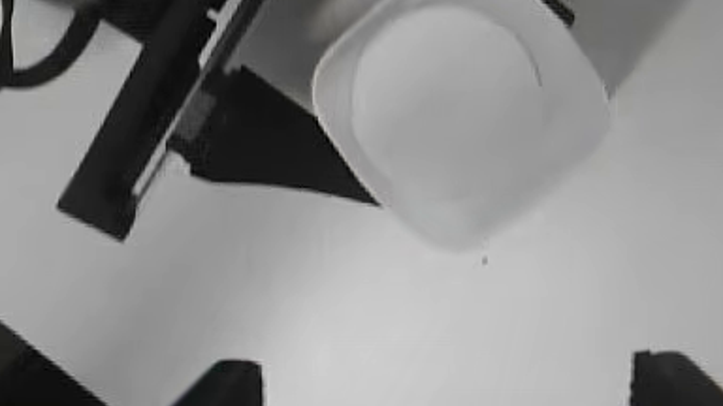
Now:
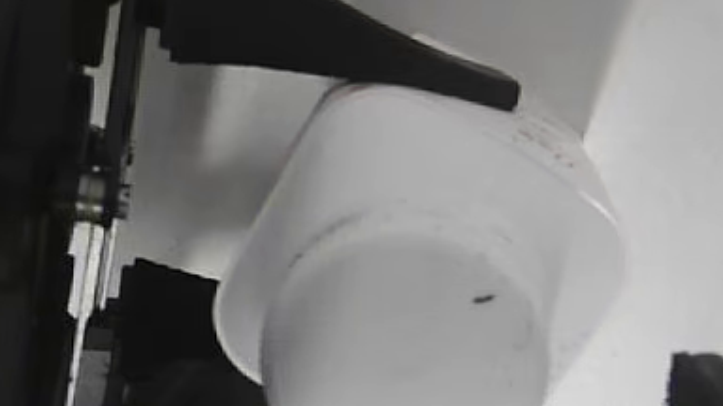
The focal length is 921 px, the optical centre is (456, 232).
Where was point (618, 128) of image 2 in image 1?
[638, 121]
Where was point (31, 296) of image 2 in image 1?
[205, 2]
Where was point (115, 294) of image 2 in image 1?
[231, 74]
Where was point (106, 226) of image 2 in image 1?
out of view
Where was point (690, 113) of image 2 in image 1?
[695, 130]
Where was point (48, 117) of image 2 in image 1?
out of view
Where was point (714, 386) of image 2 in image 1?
on the gripper
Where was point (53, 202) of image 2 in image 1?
out of view
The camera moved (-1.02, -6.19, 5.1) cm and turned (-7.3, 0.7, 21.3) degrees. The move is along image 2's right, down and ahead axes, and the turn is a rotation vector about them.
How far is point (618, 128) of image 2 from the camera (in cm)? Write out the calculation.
Same point in image 1: (638, 121)
Lens distortion: small
Corrected for the turn = (638, 121) rotated by (7.3, -0.7, -21.3) degrees = (555, -56)
Parallax in y = -56 - 128 = -184 px
Pixels from centre = -56 - 232 = -288 px
Depth = (focal length * move down - pixels from centre * move ahead) / parallax = (921 * (-6.19) - (-288) * 5.1) / (-184) = (-5700.99 - (-1468.8)) / (-184) = -4232.19 / (-184) = 23.0 cm
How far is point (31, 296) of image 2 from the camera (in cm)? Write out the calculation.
Same point in image 1: (205, 2)
Lens distortion: small
Corrected for the turn = (205, 2) rotated by (7.3, -0.7, -21.3) degrees = (93, -10)
Parallax in y = -10 - 296 = -306 px
Pixels from centre = -10 - 232 = -242 px
Depth = (focal length * move down - pixels from centre * move ahead) / parallax = (921 * (-6.19) - (-242) * 5.1) / (-306) = (-5700.99 - (-1234.2)) / (-306) = -4466.79 / (-306) = 14.6 cm
